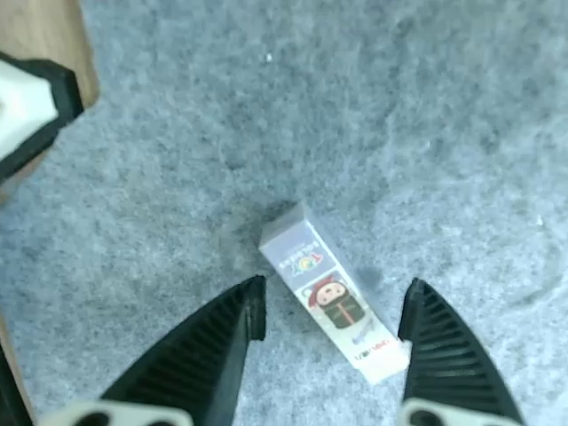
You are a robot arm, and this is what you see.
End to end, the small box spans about 0.060 m.
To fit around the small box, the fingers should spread 0.016 m.
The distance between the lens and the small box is 0.110 m.
